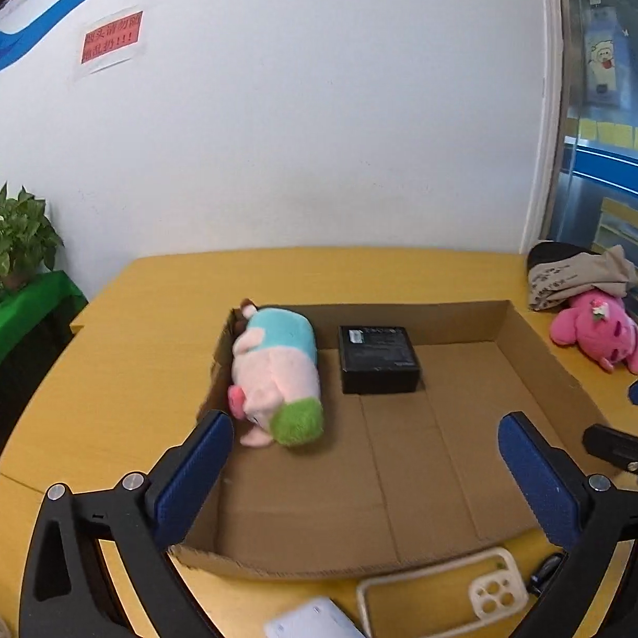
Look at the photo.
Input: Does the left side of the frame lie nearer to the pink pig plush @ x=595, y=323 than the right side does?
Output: no
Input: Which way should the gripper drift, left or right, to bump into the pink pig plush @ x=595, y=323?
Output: right
